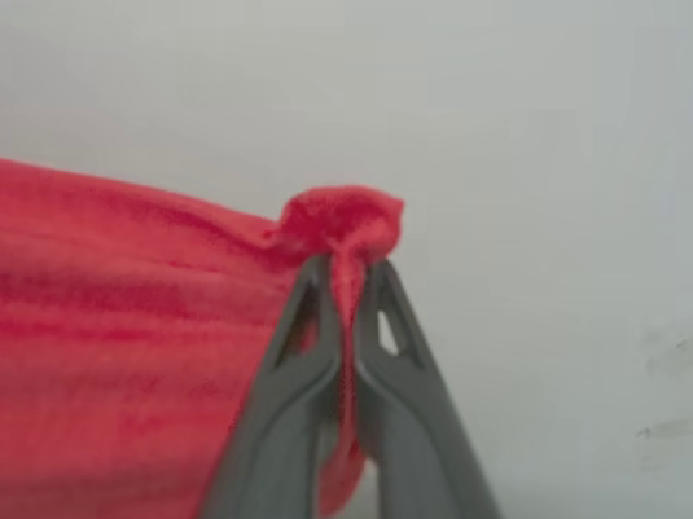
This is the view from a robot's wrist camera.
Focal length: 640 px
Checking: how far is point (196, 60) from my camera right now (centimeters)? 32.3
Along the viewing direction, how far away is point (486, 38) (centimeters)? 31.7
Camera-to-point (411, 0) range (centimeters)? 30.6
